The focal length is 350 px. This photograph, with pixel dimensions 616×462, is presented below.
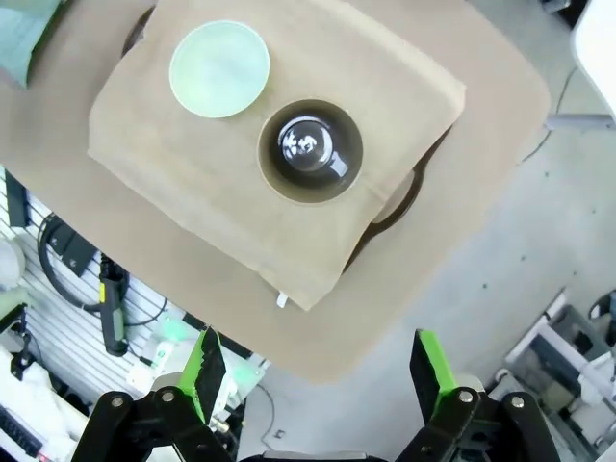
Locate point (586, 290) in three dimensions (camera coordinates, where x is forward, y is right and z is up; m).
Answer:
(1.541, 1.555, -0.290)

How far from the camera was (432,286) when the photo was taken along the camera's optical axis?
1501 mm

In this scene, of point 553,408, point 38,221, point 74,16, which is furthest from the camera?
point 553,408

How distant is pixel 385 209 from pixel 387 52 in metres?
0.202

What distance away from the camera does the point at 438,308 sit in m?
1.532

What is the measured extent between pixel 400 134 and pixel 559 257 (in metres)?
1.582

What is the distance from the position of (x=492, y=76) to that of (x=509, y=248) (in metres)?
1.278

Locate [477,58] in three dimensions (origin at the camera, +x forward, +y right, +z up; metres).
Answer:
(0.393, 0.223, 0.245)

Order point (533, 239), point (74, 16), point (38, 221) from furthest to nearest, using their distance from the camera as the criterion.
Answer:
point (533, 239), point (38, 221), point (74, 16)

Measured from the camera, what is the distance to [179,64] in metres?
0.337

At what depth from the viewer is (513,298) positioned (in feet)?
5.023

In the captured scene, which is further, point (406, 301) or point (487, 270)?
point (487, 270)

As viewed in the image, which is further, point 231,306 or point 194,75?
point 231,306

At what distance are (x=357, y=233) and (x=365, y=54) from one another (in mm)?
226

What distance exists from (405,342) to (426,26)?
1456 mm

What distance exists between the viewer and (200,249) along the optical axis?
0.460m

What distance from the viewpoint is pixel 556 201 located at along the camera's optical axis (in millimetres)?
1389

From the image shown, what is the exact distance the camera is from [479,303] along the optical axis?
5.026 ft

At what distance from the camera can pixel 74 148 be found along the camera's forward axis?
41.0 cm

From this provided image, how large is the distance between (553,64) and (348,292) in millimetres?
1511

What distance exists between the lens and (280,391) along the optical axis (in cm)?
165.8

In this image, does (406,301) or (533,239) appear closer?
(406,301)

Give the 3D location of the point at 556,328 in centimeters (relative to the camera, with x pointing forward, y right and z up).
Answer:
(152.2, 131.5, -48.3)
